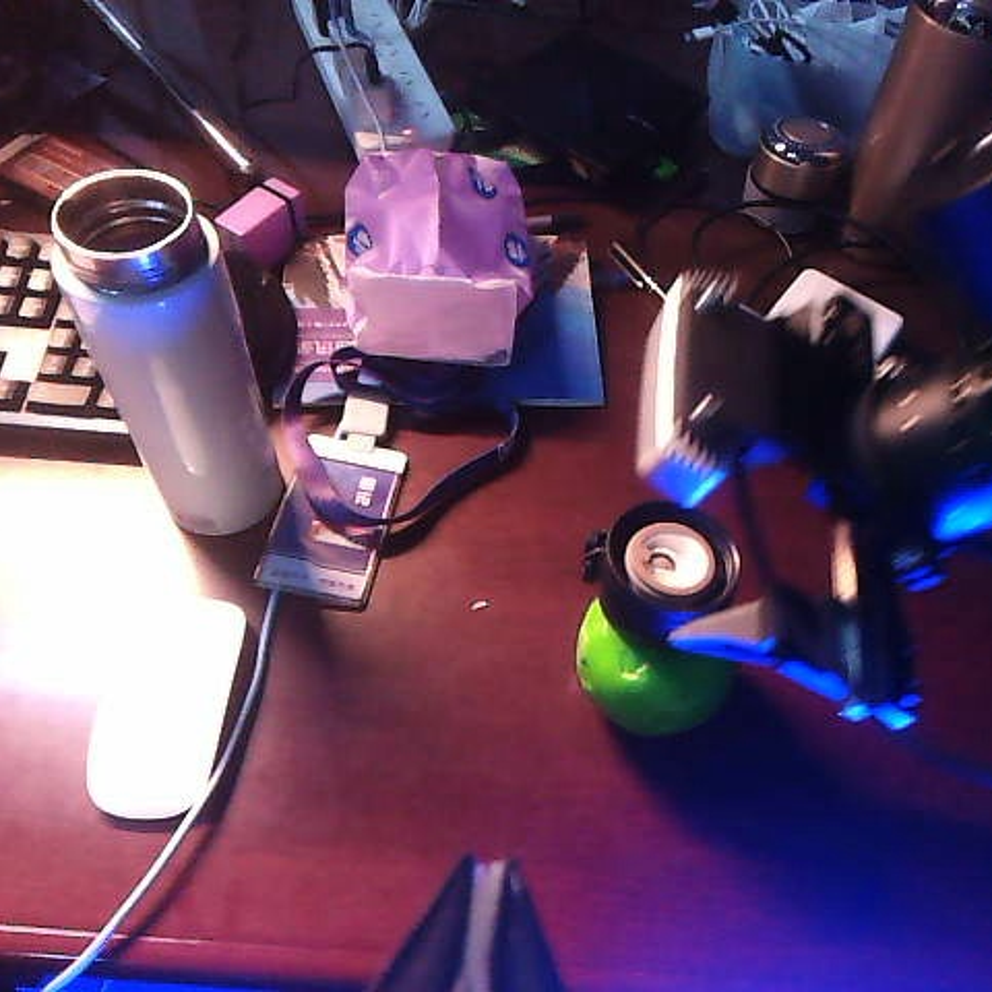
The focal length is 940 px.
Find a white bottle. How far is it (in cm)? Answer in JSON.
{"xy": [139, 263], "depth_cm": 38.3}
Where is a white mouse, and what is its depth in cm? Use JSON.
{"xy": [158, 722], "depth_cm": 45.6}
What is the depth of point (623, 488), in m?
0.576
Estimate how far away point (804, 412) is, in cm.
35.4
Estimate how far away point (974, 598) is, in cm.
55.4
